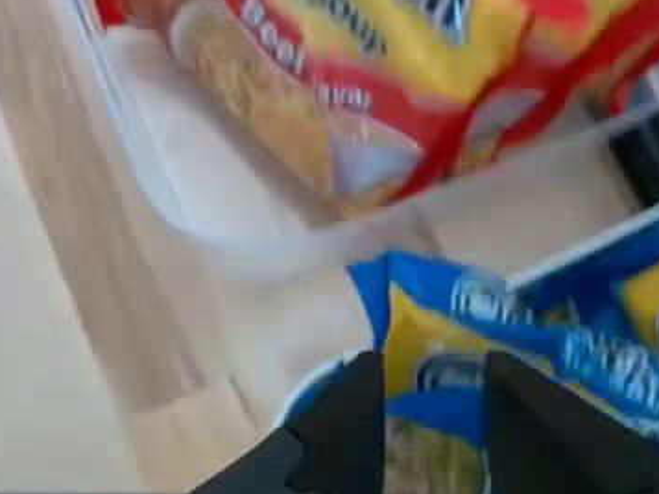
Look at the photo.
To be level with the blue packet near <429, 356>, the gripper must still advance 23 millimetres.
